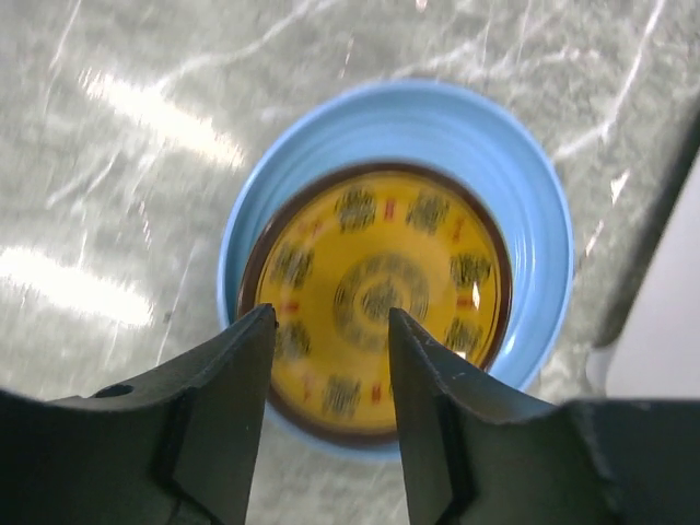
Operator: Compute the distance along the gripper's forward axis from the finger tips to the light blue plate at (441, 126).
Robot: Something like 12.6 centimetres.
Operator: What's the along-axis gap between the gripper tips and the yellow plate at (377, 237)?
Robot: The yellow plate at (377, 237): 7.4 centimetres.
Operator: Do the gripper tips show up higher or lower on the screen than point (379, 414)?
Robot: The gripper tips are higher in the image.
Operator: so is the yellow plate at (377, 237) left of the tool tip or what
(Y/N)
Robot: N
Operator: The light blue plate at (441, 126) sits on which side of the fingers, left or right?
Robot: My answer: right.
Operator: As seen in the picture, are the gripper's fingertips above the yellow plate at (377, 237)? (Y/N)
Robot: N.
